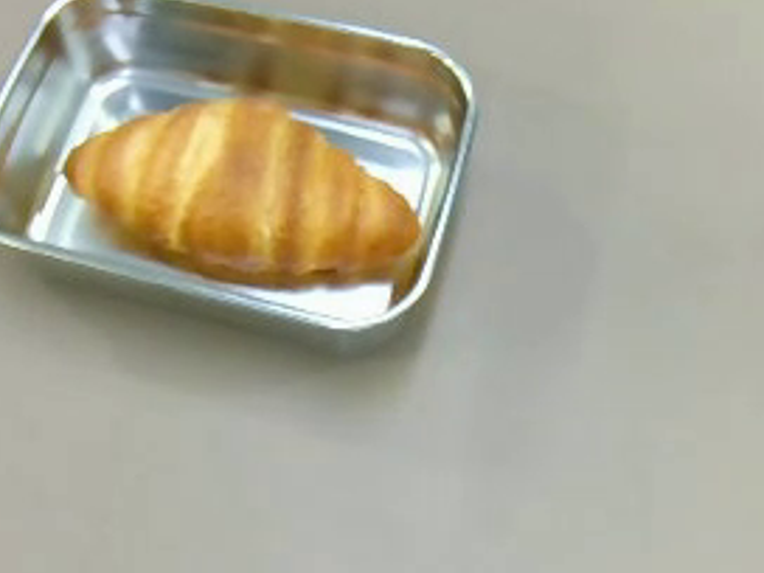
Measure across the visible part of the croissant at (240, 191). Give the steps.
True span ≈ 12.9 cm
Endpoints: (77, 191), (391, 191)
Apparent span = 391 - 77 = 314 px
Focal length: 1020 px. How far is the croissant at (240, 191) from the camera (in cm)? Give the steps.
Distance from the camera = focal length * true span / apparent span = 1020 * 12.9 / 314 = 41.9 cm
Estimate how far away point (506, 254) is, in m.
0.419
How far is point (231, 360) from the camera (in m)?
0.411
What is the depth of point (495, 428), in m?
0.399
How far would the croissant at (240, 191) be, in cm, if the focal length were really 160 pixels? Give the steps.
Distance from the camera = focal length * true span / apparent span = 160 * 12.9 / 314 = 6.6 cm
